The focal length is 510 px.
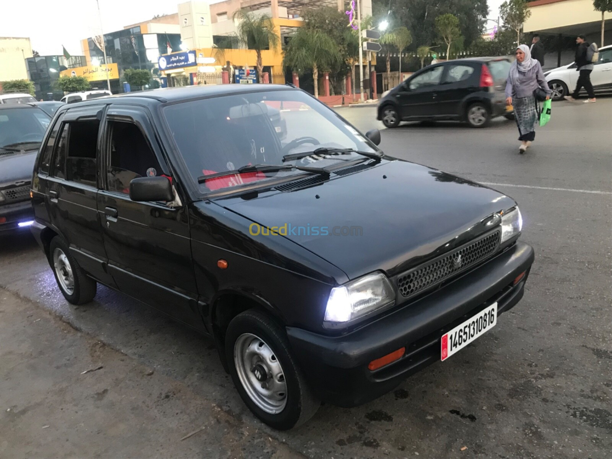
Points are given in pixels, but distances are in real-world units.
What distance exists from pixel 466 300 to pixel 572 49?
39176 mm

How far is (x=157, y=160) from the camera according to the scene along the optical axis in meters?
3.14

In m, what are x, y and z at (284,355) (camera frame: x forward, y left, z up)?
(2.47, 0.11, -0.61)

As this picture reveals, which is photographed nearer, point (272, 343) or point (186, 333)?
point (272, 343)

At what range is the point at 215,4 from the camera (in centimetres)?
6206

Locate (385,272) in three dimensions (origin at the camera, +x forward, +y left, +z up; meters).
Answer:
(2.39, -0.38, -0.20)

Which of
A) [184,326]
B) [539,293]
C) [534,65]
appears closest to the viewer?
[184,326]

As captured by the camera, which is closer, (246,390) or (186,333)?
(246,390)

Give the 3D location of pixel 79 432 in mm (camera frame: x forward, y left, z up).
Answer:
(2959, 1323, -1187)

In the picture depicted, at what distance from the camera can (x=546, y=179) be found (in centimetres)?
739

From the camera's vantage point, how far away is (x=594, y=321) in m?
3.53

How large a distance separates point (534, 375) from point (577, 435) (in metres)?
0.54

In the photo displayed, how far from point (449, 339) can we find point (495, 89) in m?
11.0

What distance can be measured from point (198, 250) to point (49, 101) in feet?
32.3

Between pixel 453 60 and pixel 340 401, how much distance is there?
39.4ft

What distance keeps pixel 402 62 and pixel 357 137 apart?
4530cm

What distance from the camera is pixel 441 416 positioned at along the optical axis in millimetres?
2752

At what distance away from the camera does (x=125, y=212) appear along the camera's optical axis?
3430mm

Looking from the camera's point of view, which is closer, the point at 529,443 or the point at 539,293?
the point at 529,443

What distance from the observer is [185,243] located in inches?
117

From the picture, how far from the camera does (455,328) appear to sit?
8.52ft

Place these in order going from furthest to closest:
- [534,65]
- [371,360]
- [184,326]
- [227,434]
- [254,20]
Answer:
[254,20] → [534,65] → [184,326] → [227,434] → [371,360]

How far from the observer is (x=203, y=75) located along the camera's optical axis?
1515 inches
